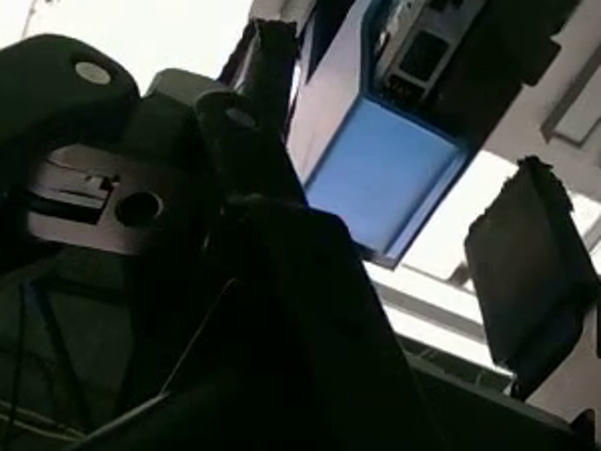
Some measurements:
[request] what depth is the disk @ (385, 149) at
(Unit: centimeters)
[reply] 13.6
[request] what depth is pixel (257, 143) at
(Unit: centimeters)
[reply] 10.9
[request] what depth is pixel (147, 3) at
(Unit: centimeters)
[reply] 28.8
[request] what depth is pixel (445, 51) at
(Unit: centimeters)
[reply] 12.9
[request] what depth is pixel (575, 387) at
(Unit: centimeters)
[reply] 10.6
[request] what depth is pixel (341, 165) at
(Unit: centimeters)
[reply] 13.8
